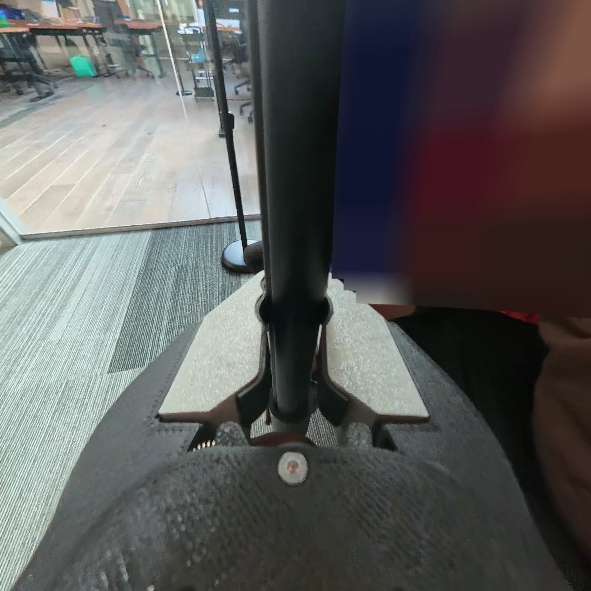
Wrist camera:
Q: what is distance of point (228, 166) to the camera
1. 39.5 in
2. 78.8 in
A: 2
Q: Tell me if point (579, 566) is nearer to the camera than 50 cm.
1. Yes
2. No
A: 1
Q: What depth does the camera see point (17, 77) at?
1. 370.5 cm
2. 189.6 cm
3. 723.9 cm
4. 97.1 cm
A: 1
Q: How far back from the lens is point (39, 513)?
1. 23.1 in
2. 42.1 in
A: 1
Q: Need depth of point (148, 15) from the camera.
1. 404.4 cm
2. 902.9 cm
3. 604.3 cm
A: 1
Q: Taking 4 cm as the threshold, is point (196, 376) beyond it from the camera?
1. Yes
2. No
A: 1
